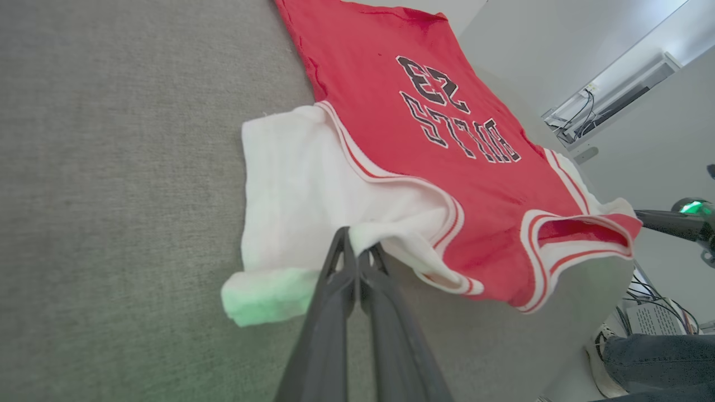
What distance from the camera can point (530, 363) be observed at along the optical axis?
0.206 meters

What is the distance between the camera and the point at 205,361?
4.42 inches

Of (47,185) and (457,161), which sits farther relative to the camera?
(457,161)

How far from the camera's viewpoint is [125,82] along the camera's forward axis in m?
0.147

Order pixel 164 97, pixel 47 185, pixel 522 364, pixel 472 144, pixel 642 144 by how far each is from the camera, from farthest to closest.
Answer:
pixel 642 144 > pixel 472 144 > pixel 522 364 > pixel 164 97 > pixel 47 185

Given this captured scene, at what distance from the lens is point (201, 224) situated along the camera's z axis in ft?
0.429

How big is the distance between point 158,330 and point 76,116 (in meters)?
0.109

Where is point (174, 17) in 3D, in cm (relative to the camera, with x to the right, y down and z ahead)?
(-12.7, -12.5, 18.9)

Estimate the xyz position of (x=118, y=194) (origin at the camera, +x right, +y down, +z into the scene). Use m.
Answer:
(-0.105, 0.000, 0.121)

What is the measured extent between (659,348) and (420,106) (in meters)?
1.049

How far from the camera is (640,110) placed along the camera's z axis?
4.602 feet

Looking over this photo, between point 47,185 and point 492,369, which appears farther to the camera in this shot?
point 492,369

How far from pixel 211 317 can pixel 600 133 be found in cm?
211.5

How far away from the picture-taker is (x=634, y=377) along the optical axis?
0.748 m

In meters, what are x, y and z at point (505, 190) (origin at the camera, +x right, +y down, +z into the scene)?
(0.128, -0.003, 0.236)

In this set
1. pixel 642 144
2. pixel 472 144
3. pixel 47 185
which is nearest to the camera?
pixel 47 185

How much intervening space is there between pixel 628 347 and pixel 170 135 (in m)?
1.234

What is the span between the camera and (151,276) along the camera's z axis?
114 millimetres

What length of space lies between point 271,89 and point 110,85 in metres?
0.088

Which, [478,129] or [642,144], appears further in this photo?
[642,144]

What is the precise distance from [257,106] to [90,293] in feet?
0.418

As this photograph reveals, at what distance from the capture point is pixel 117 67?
0.488 feet

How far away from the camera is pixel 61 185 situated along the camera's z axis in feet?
0.368
